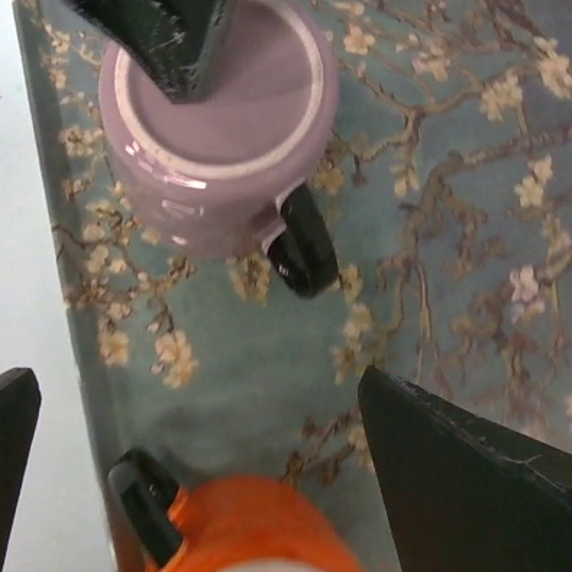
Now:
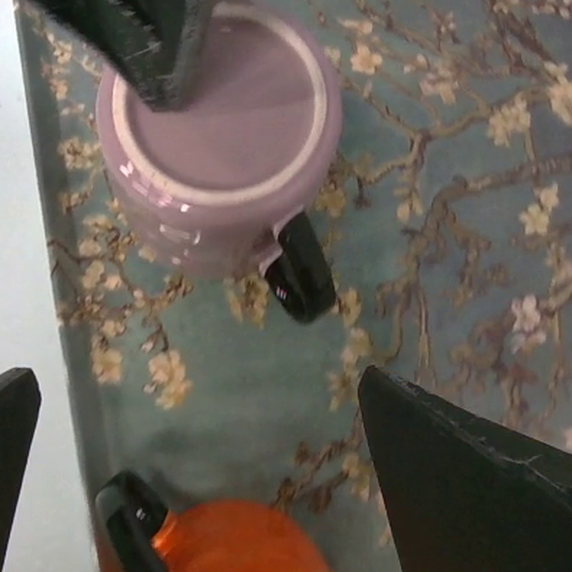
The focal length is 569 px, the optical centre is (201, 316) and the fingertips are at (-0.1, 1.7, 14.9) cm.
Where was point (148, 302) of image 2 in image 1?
[152, 284]
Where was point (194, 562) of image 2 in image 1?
[207, 529]
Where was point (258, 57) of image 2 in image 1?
[256, 37]
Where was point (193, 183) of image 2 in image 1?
[196, 158]
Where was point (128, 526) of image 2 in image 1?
[141, 499]
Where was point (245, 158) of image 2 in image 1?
[246, 132]
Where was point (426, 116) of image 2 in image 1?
[420, 94]
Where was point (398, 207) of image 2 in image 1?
[395, 183]
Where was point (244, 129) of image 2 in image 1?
[244, 105]
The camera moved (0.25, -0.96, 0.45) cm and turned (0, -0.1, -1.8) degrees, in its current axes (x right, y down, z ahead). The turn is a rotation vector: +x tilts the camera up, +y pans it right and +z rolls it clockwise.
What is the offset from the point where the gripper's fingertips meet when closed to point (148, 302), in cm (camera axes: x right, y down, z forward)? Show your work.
In image 1: (152, 284)
Lens distortion: small
With the camera's turn undone = (152, 284) rotated by (0, 0.1, 1.8) degrees = (154, 282)
Parallax in y = 282 - 302 = -20 px
Pixels from centre = 282 - 316 = -34 px
Depth = (focal length × move down - pixels from centre × move ahead) / parallax = (569 × (-0.96) - (-34) × 0.45) / (-20) = (-546.24 - (-15.3)) / (-20) = -530.94 / (-20) = 26.5 cm
Right of the camera = (x - centre x) × depth / focal length = (148 - 201) × 26.5 / 569 = -2.5 cm
Down from the camera = (y - centre y) × depth / focal length = (302 - 316) × 26.5 / 569 = -0.7 cm
From the fingertips = (right, down, depth) - fingertips = (-2.5, -0.7, 26.5) - (-0.1, 1.7, 14.9) = (-2.4, -2.4, 11.6) cm
Would the fingertips close on that exact spot? no
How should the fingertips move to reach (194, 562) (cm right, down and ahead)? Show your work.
In image 1: (207, 529)
Lens distortion: small
With the camera's turn undone = (207, 529) rotated by (0, 0.1, 1.8) degrees = (201, 529)
Parallax in y = 529 - 562 = -33 px
Pixels from centre = 529 - 316 = 213 px
Depth = (focal length × move down - pixels from centre × move ahead) / parallax = (569 × (-0.96) - 213 × 0.45) / (-33) = (-546.24 - 95.85) / (-33) = -642.09 / (-33) = 19.5 cm
Right of the camera = (x - centre x) × depth / focal length = (194 - 201) × 19.5 / 569 = -0.2 cm
Down from the camera = (y - centre y) × depth / focal length = (562 - 316) × 19.5 / 569 = 8.4 cm
From the fingertips = (right, down, depth) - fingertips = (-0.2, 8.4, 19.5) - (-0.1, 1.7, 14.9) = (-0.1, 6.7, 4.6) cm
Would the fingertips close on that exact spot? no
